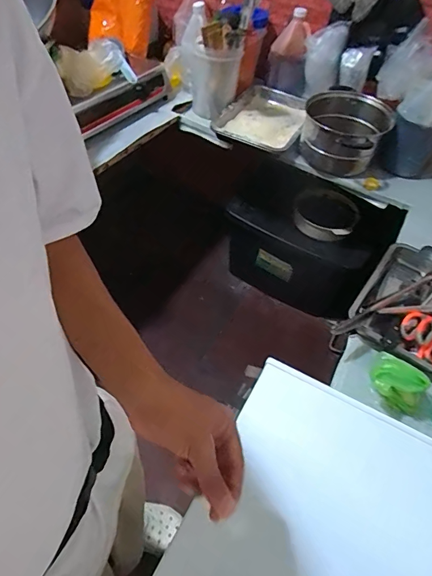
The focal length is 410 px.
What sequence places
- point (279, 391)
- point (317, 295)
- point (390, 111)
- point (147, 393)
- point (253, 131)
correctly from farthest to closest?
point (317, 295), point (253, 131), point (390, 111), point (279, 391), point (147, 393)

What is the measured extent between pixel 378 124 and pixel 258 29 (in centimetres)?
51.8

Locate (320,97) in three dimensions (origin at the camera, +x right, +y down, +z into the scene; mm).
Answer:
(315, -578, 1229)

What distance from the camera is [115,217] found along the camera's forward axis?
1804 millimetres

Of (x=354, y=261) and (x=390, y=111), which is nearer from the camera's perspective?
(x=390, y=111)

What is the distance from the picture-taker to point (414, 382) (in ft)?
2.337

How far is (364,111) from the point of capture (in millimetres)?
1219

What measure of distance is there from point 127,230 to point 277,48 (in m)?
0.941

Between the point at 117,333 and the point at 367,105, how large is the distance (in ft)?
3.789

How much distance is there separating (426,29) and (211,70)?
65.3cm

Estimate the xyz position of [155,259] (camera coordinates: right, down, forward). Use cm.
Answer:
(-27.6, -13.0, 186.3)

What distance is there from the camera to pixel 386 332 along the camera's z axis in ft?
2.660

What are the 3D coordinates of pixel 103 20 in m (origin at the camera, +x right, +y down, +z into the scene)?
(-0.379, -0.903, 1.324)

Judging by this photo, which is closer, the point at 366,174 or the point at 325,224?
the point at 366,174

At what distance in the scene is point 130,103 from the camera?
1.268m

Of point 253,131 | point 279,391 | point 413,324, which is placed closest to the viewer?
point 279,391

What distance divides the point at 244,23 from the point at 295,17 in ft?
0.815

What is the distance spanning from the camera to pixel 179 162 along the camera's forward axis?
1.584 meters

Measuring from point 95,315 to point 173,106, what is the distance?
119.2 cm

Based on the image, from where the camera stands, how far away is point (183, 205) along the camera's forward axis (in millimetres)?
1670

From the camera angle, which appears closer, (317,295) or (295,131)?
(295,131)

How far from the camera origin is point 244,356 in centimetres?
176.5

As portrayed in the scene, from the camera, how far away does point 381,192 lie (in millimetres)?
1194
